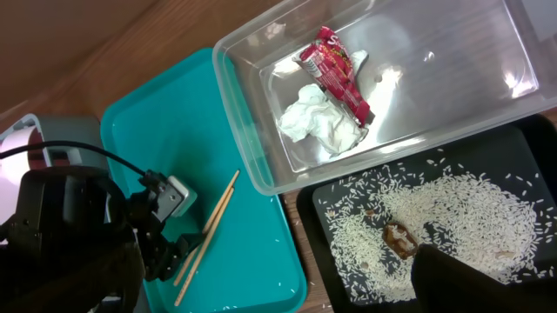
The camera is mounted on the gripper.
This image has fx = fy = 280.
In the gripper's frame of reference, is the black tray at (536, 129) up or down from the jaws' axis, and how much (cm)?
down 2.4 centimeters
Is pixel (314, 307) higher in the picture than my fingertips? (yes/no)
no
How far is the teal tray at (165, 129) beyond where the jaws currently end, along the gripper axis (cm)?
38.4 centimeters
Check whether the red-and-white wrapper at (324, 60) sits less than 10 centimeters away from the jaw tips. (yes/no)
no
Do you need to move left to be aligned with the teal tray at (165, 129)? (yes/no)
yes
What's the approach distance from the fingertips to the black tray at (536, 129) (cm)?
20.4 centimeters
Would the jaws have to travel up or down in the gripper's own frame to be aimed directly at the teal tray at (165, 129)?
down
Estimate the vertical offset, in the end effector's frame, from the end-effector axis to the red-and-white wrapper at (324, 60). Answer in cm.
up 3.4 centimeters
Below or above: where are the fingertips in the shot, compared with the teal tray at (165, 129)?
below
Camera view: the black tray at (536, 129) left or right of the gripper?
right
